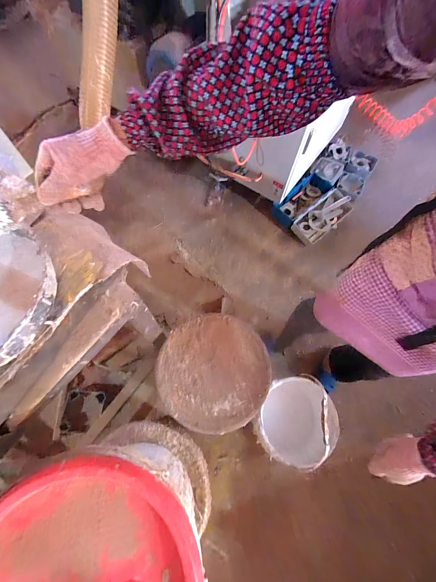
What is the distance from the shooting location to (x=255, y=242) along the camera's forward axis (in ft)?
4.433

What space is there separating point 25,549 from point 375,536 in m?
1.155

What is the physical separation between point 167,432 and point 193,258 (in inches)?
30.93

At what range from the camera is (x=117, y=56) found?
1157 millimetres

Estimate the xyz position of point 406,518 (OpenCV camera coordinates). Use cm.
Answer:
(65.9, 79.6, 89.6)

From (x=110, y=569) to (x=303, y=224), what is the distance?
1343mm

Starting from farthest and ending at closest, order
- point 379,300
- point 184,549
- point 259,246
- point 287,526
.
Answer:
point 259,246
point 287,526
point 379,300
point 184,549

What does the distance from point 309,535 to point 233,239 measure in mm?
1265

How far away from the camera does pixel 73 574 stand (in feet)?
0.992

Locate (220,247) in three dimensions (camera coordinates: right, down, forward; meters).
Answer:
(0.015, -0.225, 1.314)

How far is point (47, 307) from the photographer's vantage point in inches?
15.85

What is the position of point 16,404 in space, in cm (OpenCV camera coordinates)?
(-31.3, 17.6, 39.7)

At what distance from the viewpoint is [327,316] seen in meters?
0.673

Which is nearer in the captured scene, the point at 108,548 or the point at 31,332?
the point at 108,548

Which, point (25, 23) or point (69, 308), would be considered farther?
point (25, 23)

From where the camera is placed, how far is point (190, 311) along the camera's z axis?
3.826ft

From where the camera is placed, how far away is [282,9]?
0.235 metres

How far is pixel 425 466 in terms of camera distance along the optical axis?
446 millimetres

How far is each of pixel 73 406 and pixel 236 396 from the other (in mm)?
676

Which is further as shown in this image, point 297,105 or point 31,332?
point 31,332

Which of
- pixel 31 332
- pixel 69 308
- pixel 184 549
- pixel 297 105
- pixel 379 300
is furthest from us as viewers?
pixel 379 300

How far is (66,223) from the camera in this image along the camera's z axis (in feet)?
1.706

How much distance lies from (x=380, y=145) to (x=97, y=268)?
1795 mm
